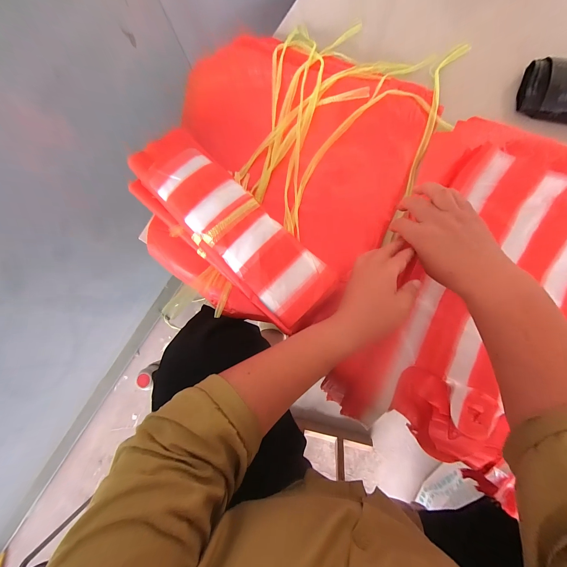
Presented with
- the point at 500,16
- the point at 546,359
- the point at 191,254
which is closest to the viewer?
the point at 546,359

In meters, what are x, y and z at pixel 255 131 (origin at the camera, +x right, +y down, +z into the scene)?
(-0.047, -0.257, 0.413)

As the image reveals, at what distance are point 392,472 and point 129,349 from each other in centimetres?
93.4

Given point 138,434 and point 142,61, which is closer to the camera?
point 138,434

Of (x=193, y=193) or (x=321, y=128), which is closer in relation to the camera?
(x=193, y=193)

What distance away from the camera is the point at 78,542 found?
0.573 ft

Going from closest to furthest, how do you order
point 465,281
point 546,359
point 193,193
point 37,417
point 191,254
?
1. point 546,359
2. point 465,281
3. point 193,193
4. point 191,254
5. point 37,417

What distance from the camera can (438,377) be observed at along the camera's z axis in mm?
349

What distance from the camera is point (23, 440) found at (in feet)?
2.618

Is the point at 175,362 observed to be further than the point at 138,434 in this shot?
Yes

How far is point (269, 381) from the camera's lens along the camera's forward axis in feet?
0.866

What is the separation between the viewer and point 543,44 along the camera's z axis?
52.3cm

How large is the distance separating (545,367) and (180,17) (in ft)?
2.271

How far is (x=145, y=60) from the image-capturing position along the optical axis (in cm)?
39.4

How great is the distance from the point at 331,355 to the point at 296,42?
1.693 ft

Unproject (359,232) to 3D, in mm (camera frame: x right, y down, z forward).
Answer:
(121, -82, 388)

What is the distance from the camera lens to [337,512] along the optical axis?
0.269 meters

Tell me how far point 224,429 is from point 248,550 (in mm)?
95

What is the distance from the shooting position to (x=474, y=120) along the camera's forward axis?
0.385m

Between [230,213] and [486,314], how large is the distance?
1.090 feet

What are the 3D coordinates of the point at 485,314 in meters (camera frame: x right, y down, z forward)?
(0.221, 0.034, 0.267)

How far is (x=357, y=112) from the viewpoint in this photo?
39.1 cm

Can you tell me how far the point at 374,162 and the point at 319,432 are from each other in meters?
0.756
